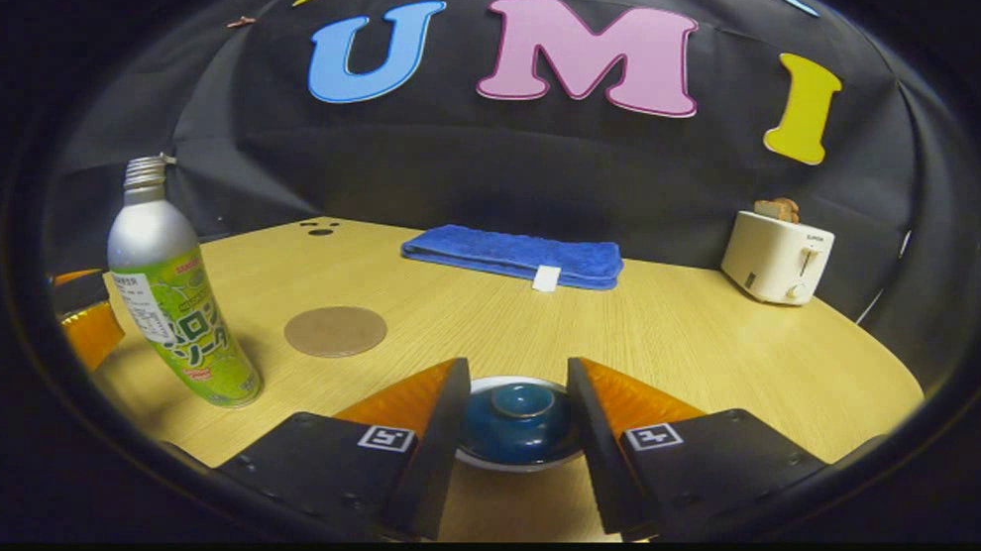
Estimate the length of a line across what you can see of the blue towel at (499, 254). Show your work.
Physical span ≈ 33.7 cm
Edge pixels: (404, 244), (621, 268)
Apparent span = √((621 − 404)² + (268 − 244)²) = 218 px
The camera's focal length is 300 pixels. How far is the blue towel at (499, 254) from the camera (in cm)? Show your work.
Depth = focal length × physical span ÷ apparent span = 300 × 33.7 ÷ 218 = 46.4 cm
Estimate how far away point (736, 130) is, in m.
0.348
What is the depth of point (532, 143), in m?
0.457
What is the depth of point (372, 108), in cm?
45.2
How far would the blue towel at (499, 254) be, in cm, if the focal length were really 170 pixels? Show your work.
Depth = focal length × physical span ÷ apparent span = 170 × 33.7 ÷ 218 = 26.3 cm
